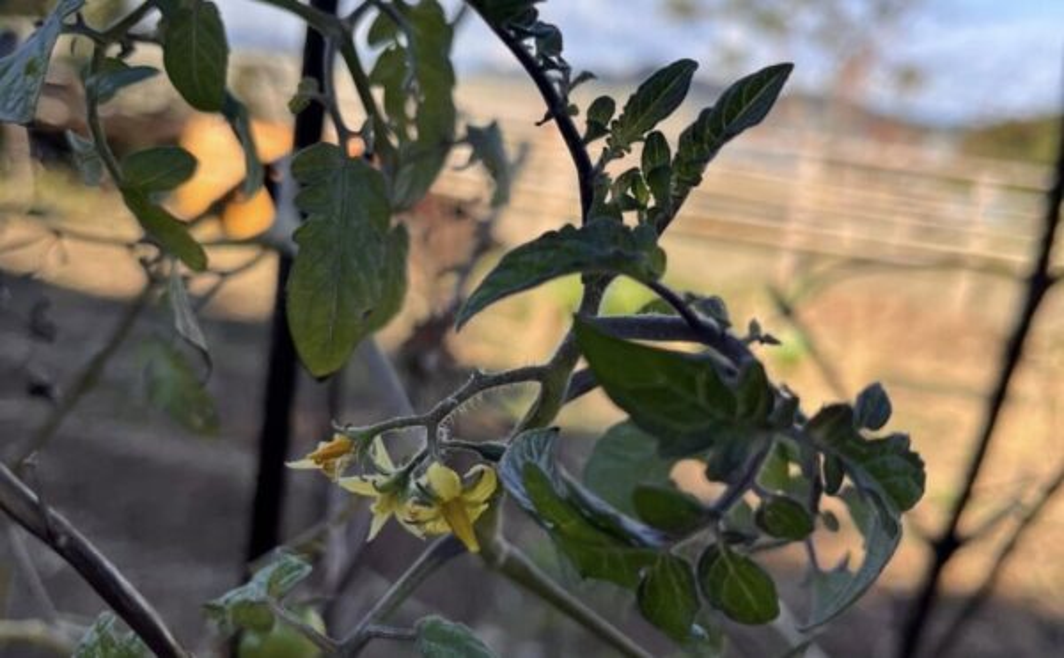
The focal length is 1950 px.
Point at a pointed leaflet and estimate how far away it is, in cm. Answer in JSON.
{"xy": [341, 258], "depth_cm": 54.0}
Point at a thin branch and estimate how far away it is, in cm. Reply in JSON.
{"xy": [449, 401], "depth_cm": 44.1}
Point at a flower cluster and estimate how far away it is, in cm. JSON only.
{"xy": [408, 490], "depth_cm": 45.3}
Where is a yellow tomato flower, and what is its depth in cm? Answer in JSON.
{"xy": [378, 488], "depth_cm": 45.1}
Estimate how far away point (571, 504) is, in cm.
39.4
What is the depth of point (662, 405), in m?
0.380
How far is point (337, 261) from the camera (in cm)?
54.0
